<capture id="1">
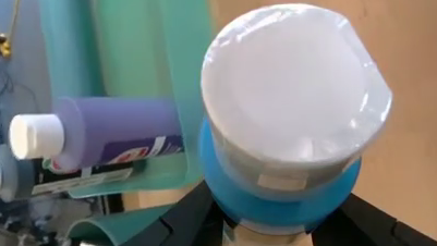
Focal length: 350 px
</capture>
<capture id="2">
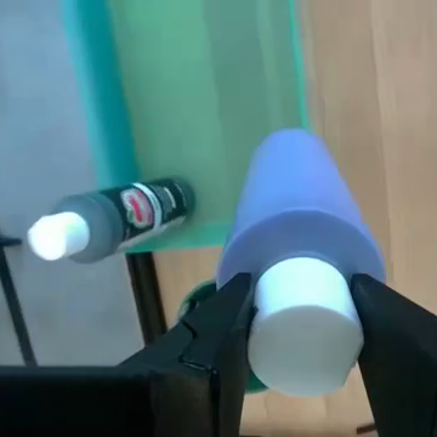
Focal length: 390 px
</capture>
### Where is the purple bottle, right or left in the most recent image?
right

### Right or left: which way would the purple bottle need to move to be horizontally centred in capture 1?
right

